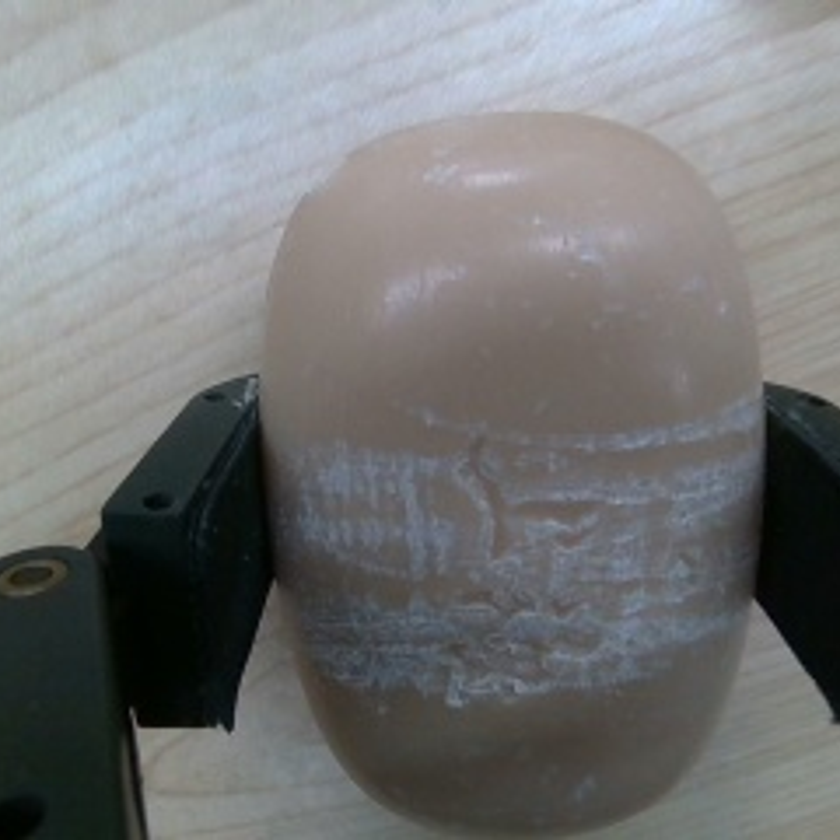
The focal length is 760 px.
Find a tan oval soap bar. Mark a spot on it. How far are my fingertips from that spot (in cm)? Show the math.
Where the fingertips would meet: at (495, 434), depth ≈ 11.2 cm
Tan oval soap bar: at (512, 383), depth ≈ 6.9 cm
Forward = object depth − fingertip depth = 6.9 − 11.2 = -4.3 cm
Right of the fingertips ≈ -0.2 cm
Down from the fingertips ≈ -0.5 cm
Distance = √(forward² + right² + down²) = √((-4.3)² + (-0.2)² + (-0.5)²) = 4.3 cm
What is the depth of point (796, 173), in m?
0.11
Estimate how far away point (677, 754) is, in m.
0.08
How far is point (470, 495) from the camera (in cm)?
7.1
